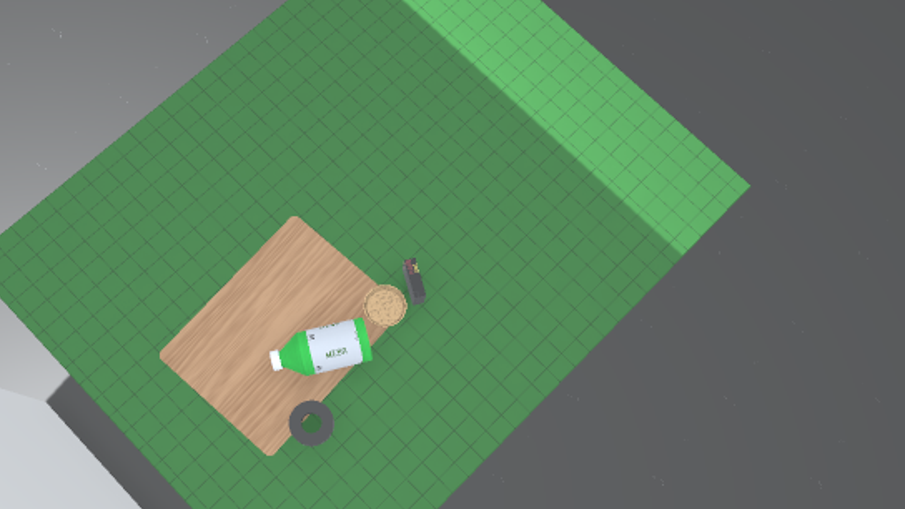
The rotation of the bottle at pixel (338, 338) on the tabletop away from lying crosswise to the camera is 16 degrees.
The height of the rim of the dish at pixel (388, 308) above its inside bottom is 0.012 m.
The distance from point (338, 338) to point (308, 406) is 0.118 m.
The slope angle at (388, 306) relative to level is 0 degrees.
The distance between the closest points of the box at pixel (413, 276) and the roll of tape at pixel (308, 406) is 0.215 m.
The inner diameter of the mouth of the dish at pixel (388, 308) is 0.066 m.
